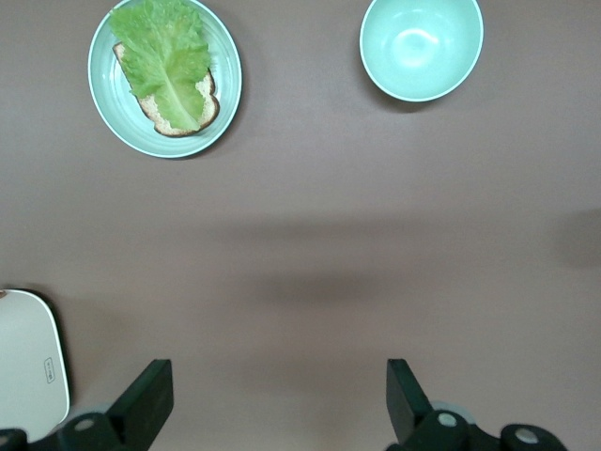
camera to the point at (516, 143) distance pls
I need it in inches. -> about 18.3 in
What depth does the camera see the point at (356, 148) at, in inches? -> about 19.0 in
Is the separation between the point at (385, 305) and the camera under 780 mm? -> yes
